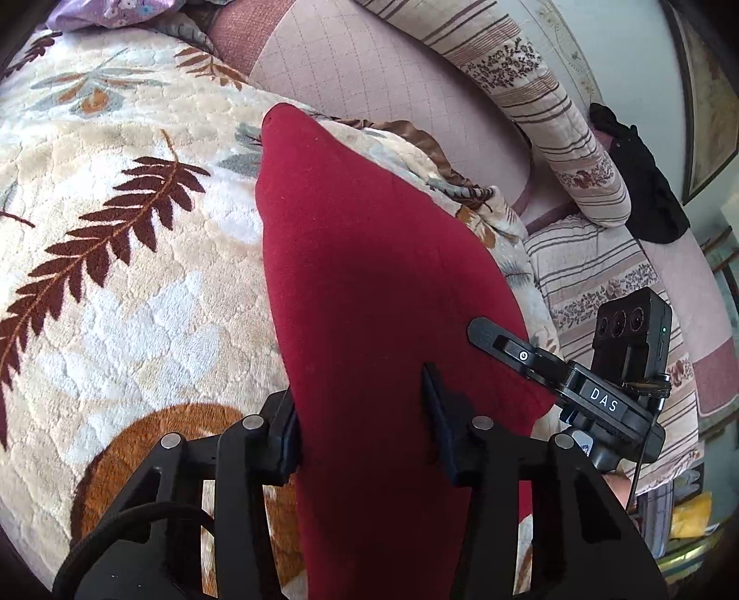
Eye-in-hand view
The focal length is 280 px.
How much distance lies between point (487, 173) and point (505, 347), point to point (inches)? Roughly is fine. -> 19 inches.
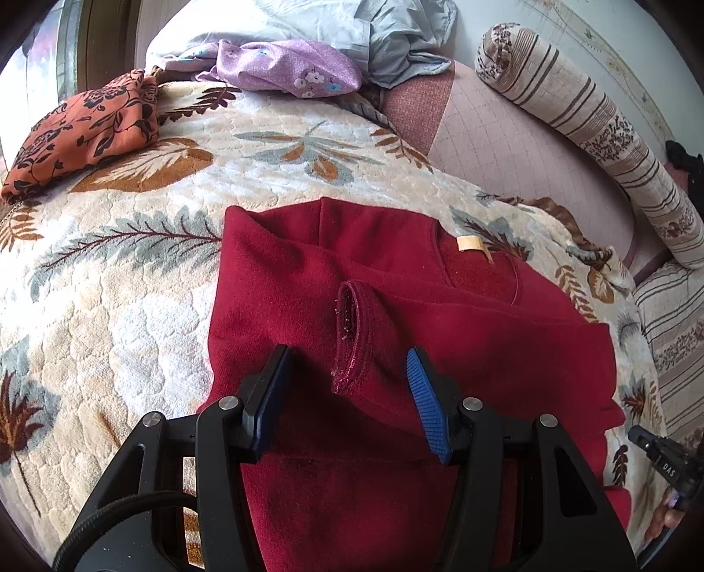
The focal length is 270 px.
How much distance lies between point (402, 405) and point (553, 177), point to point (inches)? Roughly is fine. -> 21 inches.
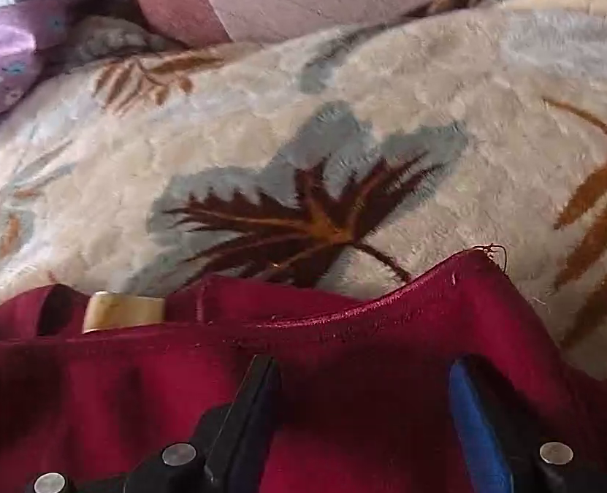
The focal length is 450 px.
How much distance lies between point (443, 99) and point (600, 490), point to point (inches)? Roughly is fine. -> 7 inches.
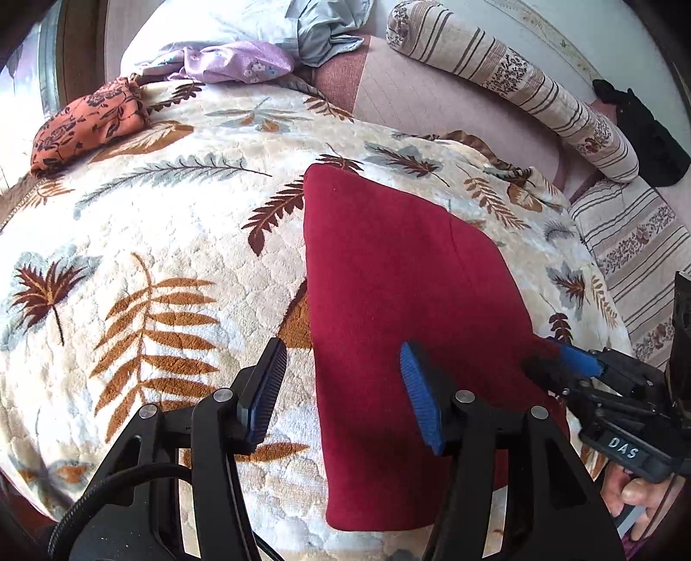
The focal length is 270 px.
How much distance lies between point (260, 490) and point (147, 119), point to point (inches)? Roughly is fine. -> 20 inches.
